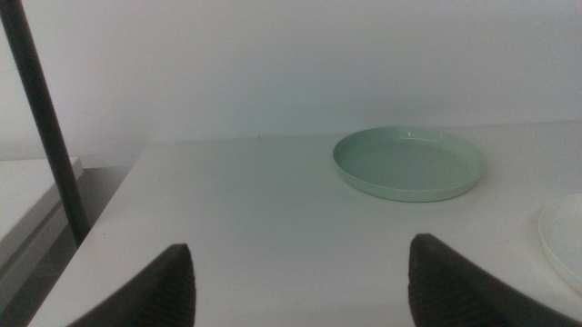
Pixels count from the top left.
Query: Length of the straight line joining the surface at (x=460, y=248) and the dark upright pole near (x=45, y=127), in millimeters?
Result: Approx. 401 mm.
Query: Tell me how far into the scene the dark upright pole near (x=45, y=127) sits, measured from the camera. Measure in millimeters.
Result: Approx. 377 mm.
Query: Say the depth of the surface at (x=191, y=199). Measure in millimeters.
Result: Approx. 499 mm.
Query: What's the z-distance of the mint bowl near (x=410, y=163) from the camera, in millimeters?
Result: Approx. 548 mm.
